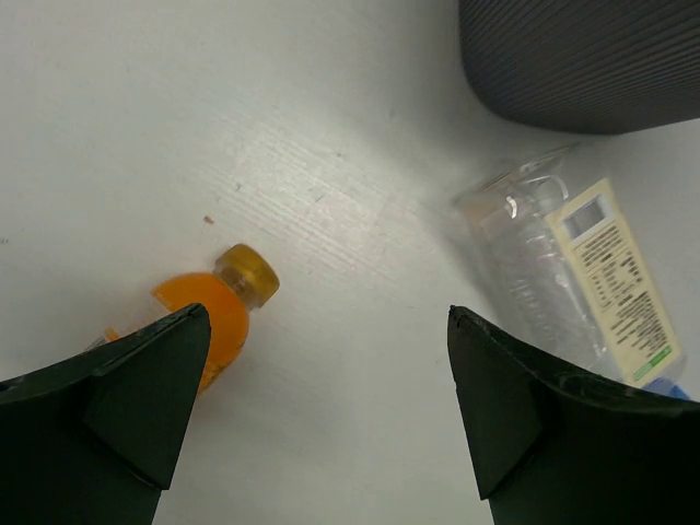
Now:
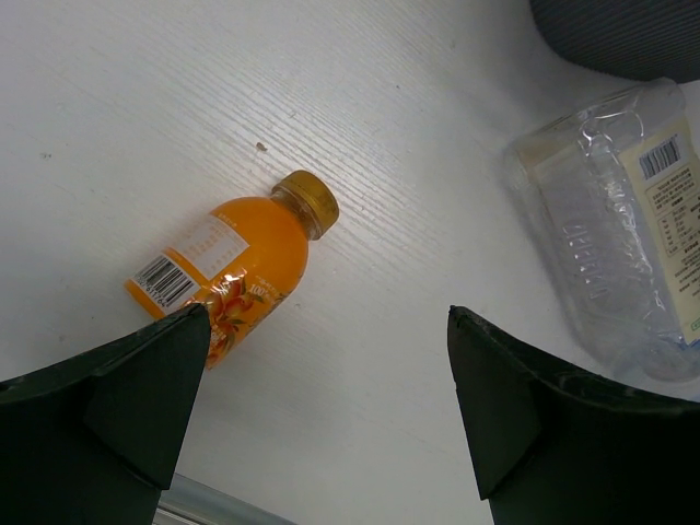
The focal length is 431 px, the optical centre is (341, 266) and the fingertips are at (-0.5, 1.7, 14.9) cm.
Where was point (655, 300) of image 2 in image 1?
[596, 353]
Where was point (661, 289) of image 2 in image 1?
[599, 342]
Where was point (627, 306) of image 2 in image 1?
[573, 356]
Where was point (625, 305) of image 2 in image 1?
[571, 355]
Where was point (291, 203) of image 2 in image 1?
[230, 277]
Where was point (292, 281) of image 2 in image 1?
[231, 352]
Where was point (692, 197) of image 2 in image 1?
[622, 252]
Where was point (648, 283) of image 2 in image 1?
[586, 337]
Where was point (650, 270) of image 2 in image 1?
[586, 325]
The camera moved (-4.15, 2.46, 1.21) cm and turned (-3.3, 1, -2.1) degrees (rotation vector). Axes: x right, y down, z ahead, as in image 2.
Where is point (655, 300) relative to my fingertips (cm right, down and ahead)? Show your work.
Match in image 1: (596, 353)
Lens distortion: small
Corrected for the turn = (596, 353) rotated by (3.3, -1, 2.1) degrees = (581, 336)
Parallax in x = 581 - 655 = -74 px
Pixels from centre = 581 - 341 = 240 px
Depth = (focal length * move right - pixels from centre * move ahead) / parallax = (431 * (-4.15) - 240 * 1.21) / (-74) = (-1788.65 - 290.4) / (-74) = -2079.05 / (-74) = 28.1 cm
Right of the camera: about 20.8 cm
Down from the camera: about 2.2 cm
From the fingertips = (right, down, depth) - fingertips = (20.8, 2.2, 28.1) - (-0.5, 1.7, 14.9) = (21.3, 0.5, 13.2) cm
Between the fingers? no
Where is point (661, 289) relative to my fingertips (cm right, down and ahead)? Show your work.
Match in image 1: (599, 342)
Lens distortion: small
Corrected for the turn = (599, 342) rotated by (3.3, -1, 2.1) degrees = (584, 325)
Parallax in x = 584 - 661 = -77 px
Pixels from centre = 584 - 341 = 243 px
Depth = (focal length * move right - pixels from centre * move ahead) / parallax = (431 * (-4.15) - 243 * 1.21) / (-77) = (-1788.65 - 294.03) / (-77) = -2082.68 / (-77) = 27.0 cm
Right of the camera: about 20.3 cm
Down from the camera: about 1.4 cm
From the fingertips = (right, down, depth) - fingertips = (20.3, 1.4, 27.0) - (-0.5, 1.7, 14.9) = (20.8, -0.3, 12.1) cm
Between the fingers? no
